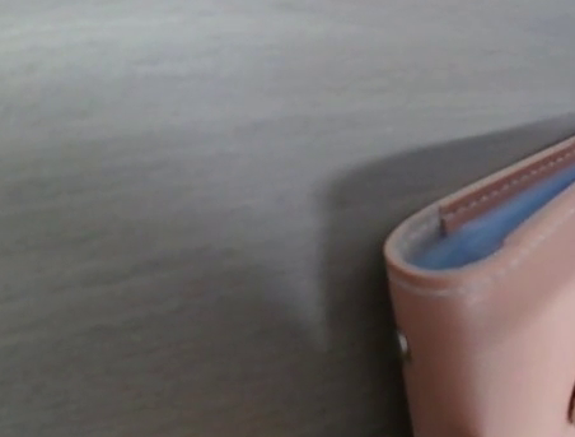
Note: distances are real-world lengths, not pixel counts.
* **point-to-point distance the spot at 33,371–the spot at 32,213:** 0.021 meters
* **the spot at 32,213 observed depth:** 0.060 meters
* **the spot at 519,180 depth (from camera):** 0.093 meters
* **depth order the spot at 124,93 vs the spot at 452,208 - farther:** The spot at 452,208
